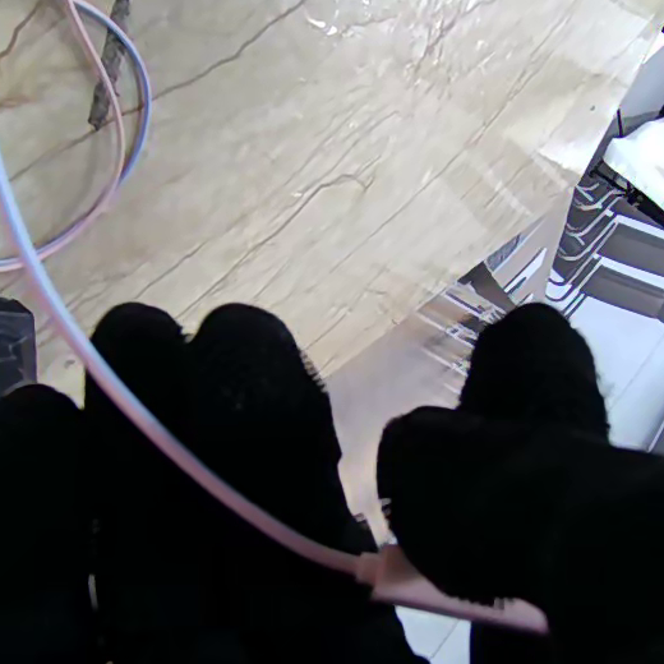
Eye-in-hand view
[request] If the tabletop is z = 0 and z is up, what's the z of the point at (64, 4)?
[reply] Its height is 0 millimetres.
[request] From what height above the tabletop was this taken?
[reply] The camera is at 194 millimetres.
